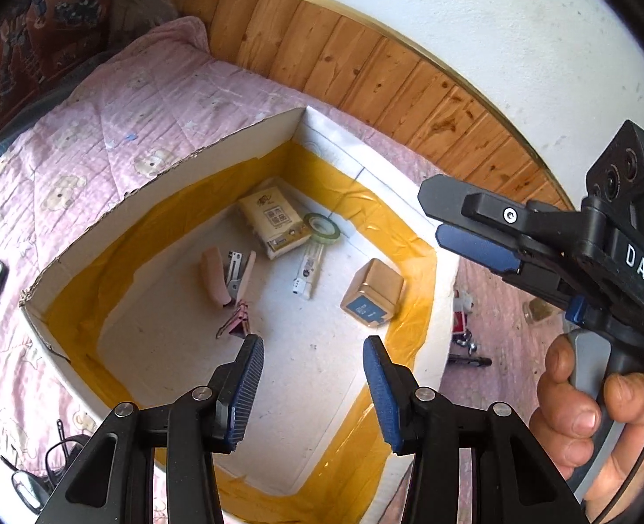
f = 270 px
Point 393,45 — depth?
40.3 cm

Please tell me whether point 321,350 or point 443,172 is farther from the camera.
Point 443,172

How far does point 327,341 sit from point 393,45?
55.2 cm

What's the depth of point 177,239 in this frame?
21.8 cm

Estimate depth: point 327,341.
26.9 cm

